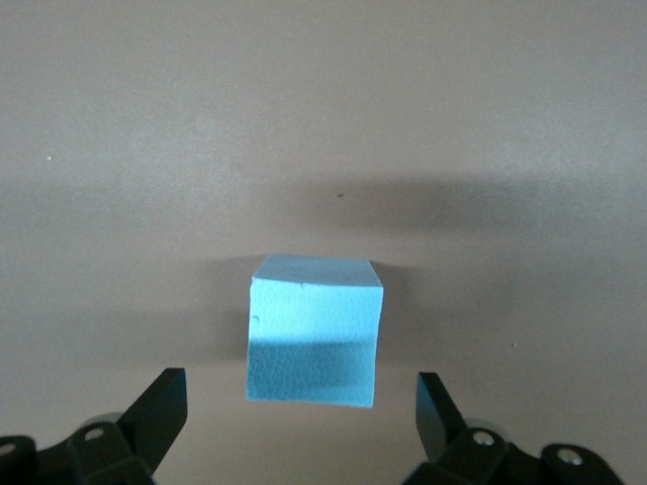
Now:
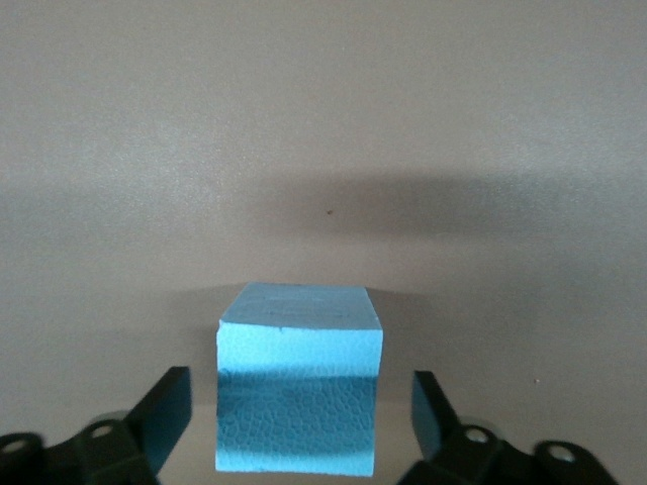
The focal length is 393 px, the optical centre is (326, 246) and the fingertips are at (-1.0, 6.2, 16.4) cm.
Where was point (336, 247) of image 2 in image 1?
[345, 225]
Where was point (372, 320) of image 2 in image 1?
[375, 281]
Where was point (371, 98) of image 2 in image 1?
[377, 98]
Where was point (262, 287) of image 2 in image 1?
[282, 257]
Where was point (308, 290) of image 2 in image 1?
[321, 260]
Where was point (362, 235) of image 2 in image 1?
[367, 216]
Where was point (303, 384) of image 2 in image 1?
[318, 330]
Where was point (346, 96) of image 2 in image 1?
[356, 96]
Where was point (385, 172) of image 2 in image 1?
[389, 162]
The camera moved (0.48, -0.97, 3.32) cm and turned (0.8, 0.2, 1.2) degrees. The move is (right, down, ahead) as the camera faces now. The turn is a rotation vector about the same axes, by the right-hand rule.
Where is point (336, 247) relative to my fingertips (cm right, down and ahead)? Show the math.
In image 1: (345, 225)
Lens distortion: small
Without the rotation = (345, 225) rotated by (-0.8, -0.2, -1.2) degrees = (343, 230)
Disparity in y = 230 − 247 = -17 px
Pixels from centre = 230 − 246 = -16 px
Depth = (focal length × move down − pixels from centre × move ahead) ÷ disparity = (393 × (-0.97) − (-16) × 3.32) ÷ (-17) = (-381.21 − (-53.12)) ÷ (-17) = -328.09 ÷ (-17) = 19.3 cm
Right of the camera = (x − centre x) × depth ÷ focal length = (336 − 326) × 19.3 ÷ 393 = 0.5 cm
Down from the camera = (y − centre y) × depth ÷ focal length = (247 − 246) × 19.3 ÷ 393 = 0.0 cm
Offset = (right, down, depth) − fingertips = (0.5, 0.0, 19.3) − (-1.0, 6.2, 16.4) = (1.5, -6.2, 2.9) cm
Would the fingertips close on that exact spot? no
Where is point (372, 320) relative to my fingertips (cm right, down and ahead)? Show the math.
In image 1: (375, 281)
Lens distortion: small
Without the rotation = (375, 281) rotated by (-0.8, -0.2, -1.2) degrees = (374, 286)
Disparity in y = 286 − 320 = -34 px
Pixels from centre = 286 − 246 = 40 px
Depth = (focal length × move down − pixels from centre × move ahead) ÷ disparity = (393 × (-0.97) − 40 × 3.32) ÷ (-34) = (-381.21 − 132.8) ÷ (-34) = -514.01 ÷ (-34) = 15.1 cm
Right of the camera = (x − centre x) × depth ÷ focal length = (372 − 326) × 15.1 ÷ 393 = 1.8 cm
Down from the camera = (y − centre y) × depth ÷ focal length = (320 − 246) × 15.1 ÷ 393 = 2.8 cm
Offset = (right, down, depth) − fingertips = (1.8, 2.8, 15.1) − (-1.0, 6.2, 16.4) = (2.8, -3.4, -1.3) cm
Would the fingertips close on that exact spot? no
